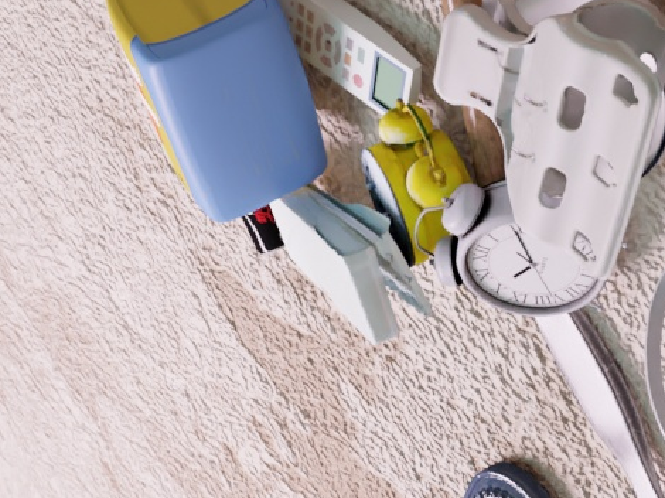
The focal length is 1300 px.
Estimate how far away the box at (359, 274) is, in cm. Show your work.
Edge pixels: (297, 189), (395, 336)
Actual span ≈ 11.9 cm
Apparent span = √((395 - 297)² + (336 - 189)²) = 177 px
Depth = focal length · actual span / apparent span = 1300 · 11.9 / 177 = 87.4 cm
